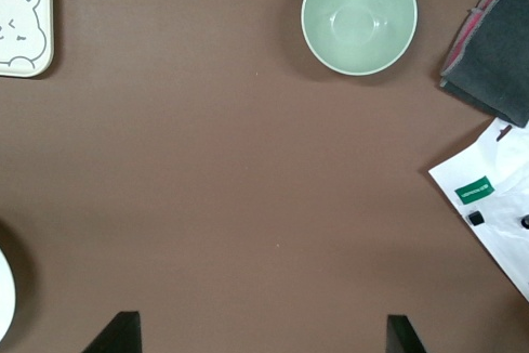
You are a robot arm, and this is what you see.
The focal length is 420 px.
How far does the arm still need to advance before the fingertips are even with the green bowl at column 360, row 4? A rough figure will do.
0.34 m
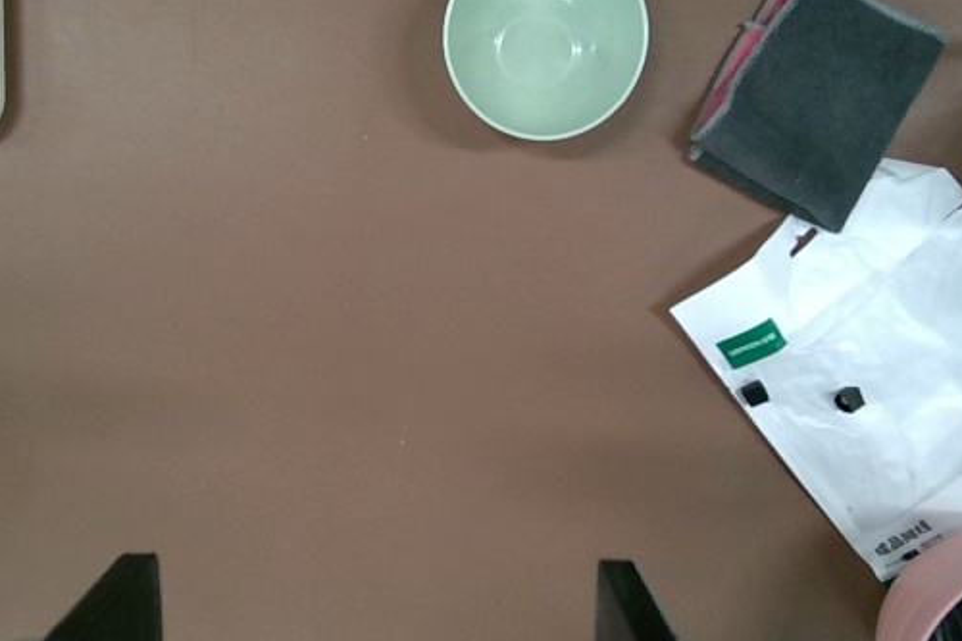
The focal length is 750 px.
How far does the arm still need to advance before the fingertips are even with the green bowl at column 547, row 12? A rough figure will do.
0.34 m
